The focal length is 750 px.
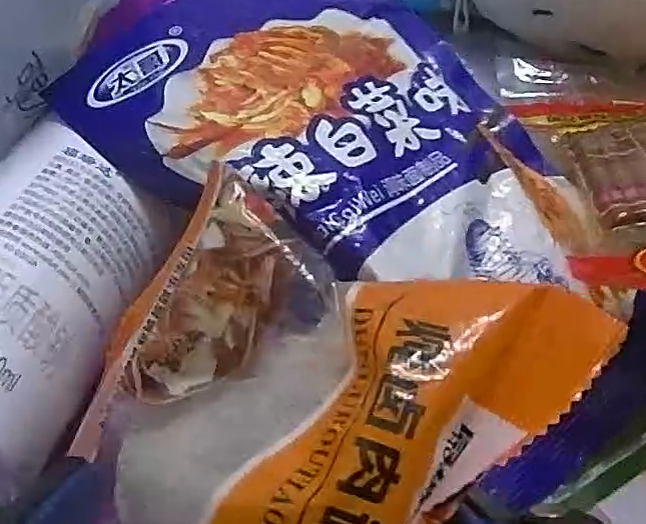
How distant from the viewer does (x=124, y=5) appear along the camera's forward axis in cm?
26.1

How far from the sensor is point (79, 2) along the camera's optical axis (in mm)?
204

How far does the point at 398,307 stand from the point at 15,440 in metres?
0.086

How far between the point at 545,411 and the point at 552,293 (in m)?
0.024

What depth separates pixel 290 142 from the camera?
0.189m

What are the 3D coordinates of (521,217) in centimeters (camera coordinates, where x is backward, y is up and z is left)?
(-20.2, 1.3, -5.5)

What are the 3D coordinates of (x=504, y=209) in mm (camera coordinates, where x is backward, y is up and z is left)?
(-201, 15, -50)

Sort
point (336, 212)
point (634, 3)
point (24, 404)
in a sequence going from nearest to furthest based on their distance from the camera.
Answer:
point (24, 404), point (336, 212), point (634, 3)

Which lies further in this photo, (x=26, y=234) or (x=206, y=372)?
(x=26, y=234)

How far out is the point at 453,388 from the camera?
0.419 ft

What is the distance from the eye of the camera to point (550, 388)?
0.129m

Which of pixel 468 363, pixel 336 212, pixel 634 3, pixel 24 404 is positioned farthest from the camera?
pixel 634 3

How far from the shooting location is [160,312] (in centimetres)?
15.6

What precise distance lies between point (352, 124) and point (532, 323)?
84 mm

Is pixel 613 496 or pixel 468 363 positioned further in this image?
pixel 613 496

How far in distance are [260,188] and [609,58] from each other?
192 mm

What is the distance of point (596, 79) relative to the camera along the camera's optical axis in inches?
11.29

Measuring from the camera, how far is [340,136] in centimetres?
19.3

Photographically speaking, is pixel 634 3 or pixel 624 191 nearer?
pixel 624 191

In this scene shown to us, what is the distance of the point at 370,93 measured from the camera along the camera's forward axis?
0.208 metres

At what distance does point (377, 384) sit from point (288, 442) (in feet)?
0.063

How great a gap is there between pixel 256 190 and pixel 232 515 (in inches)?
3.10

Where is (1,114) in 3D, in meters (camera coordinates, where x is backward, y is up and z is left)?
(-0.186, 0.041, 0.085)
